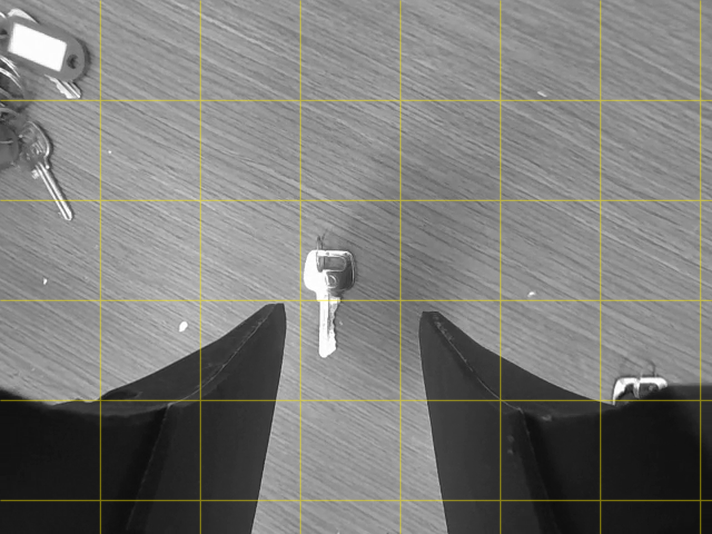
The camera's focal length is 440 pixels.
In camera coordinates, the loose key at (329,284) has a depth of 8in.
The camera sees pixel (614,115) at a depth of 8in.
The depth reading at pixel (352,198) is 8in.
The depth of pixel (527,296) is 8in.
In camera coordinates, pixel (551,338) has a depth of 8in.
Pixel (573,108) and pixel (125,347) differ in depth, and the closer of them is pixel (573,108).
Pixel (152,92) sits 8in from the camera.
